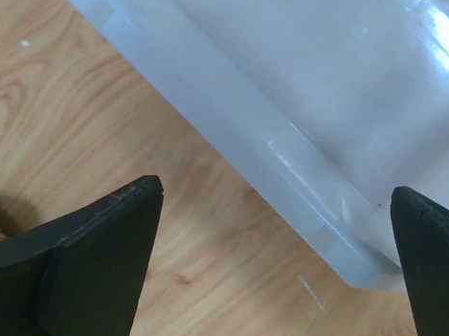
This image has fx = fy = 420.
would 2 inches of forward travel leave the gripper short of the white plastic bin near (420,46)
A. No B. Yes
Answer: B
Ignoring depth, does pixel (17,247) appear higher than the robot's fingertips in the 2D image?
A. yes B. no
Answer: B
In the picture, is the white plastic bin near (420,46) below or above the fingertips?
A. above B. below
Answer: A
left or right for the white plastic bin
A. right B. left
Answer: A
